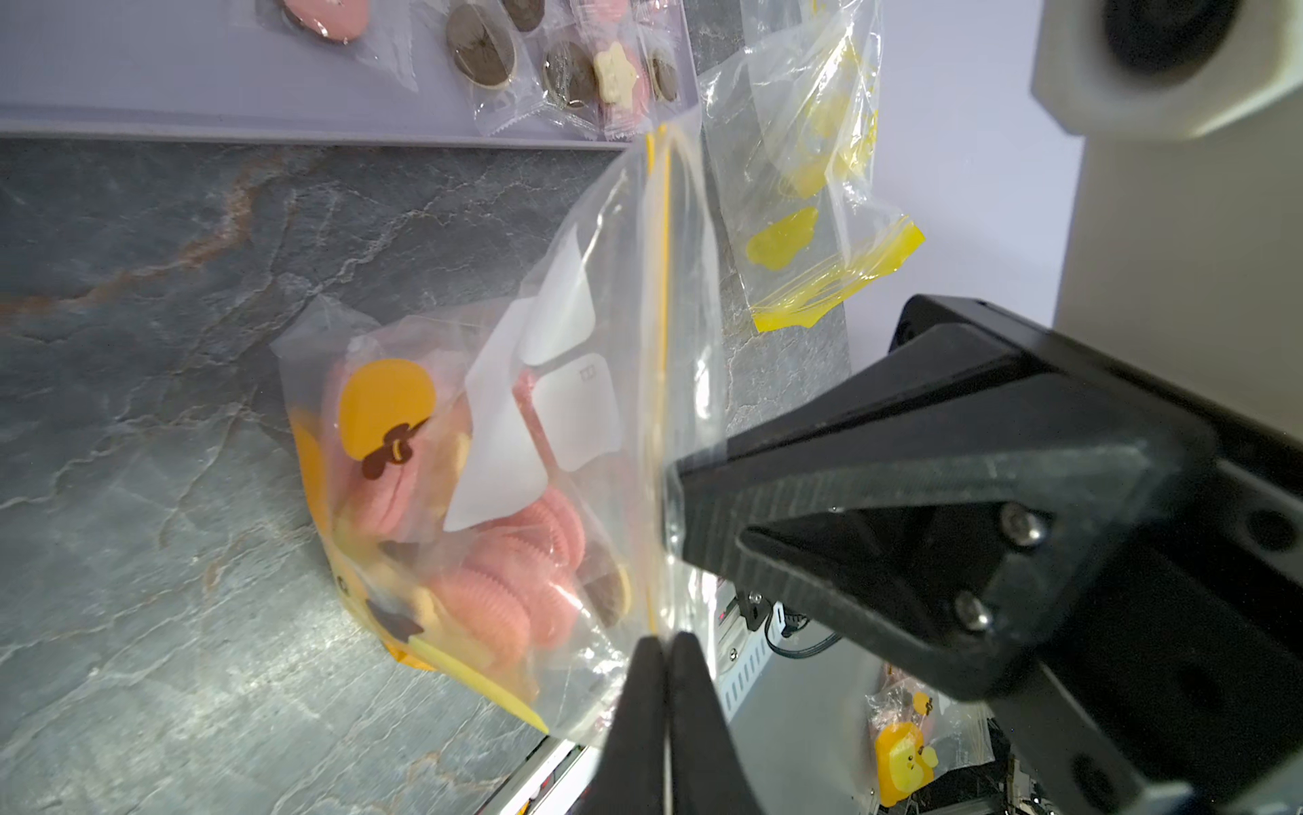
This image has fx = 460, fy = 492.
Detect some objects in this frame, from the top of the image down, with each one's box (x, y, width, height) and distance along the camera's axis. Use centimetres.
- yellow clear plastic bag: [700, 0, 224, 331]; 34.8 cm
- brown wrapped cookie: [445, 3, 71, 85]; 21.5 cm
- brown wrapped cookie: [543, 41, 54, 68]; 25.4 cm
- pink cookie: [620, 46, 31, 76]; 28.8 cm
- brown wrapped cookie: [648, 51, 31, 52]; 31.1 cm

